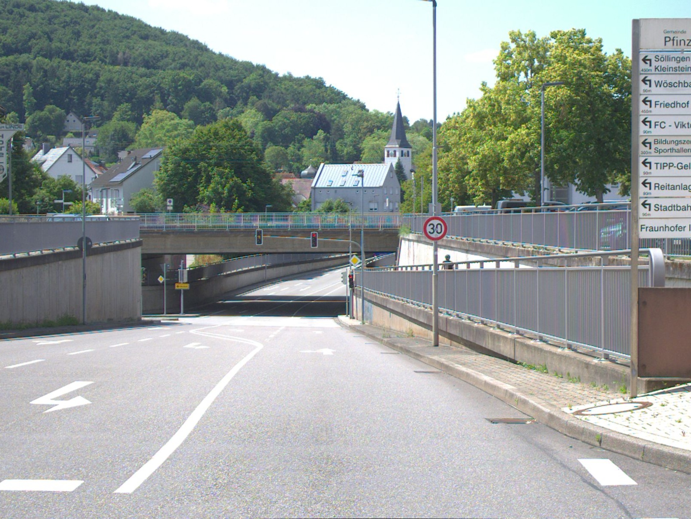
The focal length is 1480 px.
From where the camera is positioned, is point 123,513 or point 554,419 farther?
point 554,419

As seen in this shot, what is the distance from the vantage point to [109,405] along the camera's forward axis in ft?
52.9

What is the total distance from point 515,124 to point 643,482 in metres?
55.2

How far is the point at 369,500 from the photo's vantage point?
9627mm

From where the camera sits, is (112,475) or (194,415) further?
(194,415)

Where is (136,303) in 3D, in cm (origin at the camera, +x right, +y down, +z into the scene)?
(-1059, 223, 7511)

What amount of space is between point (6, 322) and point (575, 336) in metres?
25.8

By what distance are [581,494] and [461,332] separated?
25726mm

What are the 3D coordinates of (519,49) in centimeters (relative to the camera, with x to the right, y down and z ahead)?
(765, -916, 6502)

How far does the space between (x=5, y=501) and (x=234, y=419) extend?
5.62 m

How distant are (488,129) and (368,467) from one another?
53.7m

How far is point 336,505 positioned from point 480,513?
0.91 m

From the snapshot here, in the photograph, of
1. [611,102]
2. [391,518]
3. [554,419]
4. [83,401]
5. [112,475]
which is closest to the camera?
[391,518]

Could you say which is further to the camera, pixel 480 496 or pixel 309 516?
pixel 480 496

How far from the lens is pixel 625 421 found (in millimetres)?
13204

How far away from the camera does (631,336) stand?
1670 centimetres

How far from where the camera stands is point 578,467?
11.4 meters

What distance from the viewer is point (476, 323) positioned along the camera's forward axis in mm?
31251

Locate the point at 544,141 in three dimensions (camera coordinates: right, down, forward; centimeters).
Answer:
(673, -396, 4999)

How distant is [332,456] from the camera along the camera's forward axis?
11.9 metres

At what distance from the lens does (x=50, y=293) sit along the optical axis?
51103 mm

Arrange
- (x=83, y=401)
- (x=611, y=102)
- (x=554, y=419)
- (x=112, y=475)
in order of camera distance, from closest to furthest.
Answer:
(x=112, y=475), (x=554, y=419), (x=83, y=401), (x=611, y=102)

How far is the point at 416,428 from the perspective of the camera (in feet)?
46.7
